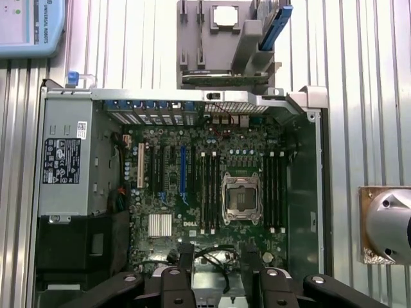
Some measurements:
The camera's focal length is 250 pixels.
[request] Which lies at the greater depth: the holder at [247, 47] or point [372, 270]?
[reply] Point [372, 270] is the farther one.
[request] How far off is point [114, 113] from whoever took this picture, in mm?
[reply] The depth is 415 mm.
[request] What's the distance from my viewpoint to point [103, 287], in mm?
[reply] I'd estimate 85 mm.
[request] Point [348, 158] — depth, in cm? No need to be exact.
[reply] About 54 cm.
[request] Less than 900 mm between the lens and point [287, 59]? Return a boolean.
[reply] true
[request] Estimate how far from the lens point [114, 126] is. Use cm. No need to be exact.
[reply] Around 46 cm.
